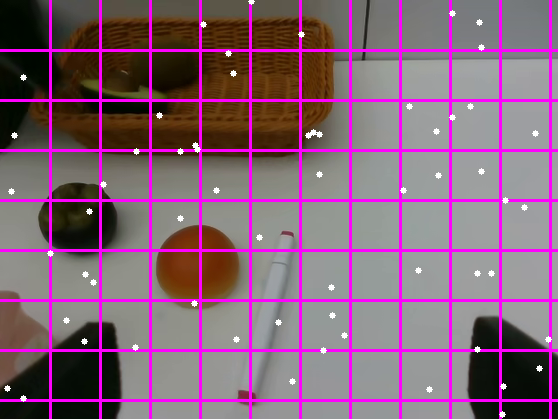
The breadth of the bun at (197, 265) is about 76 mm.
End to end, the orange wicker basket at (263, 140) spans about 329 mm.
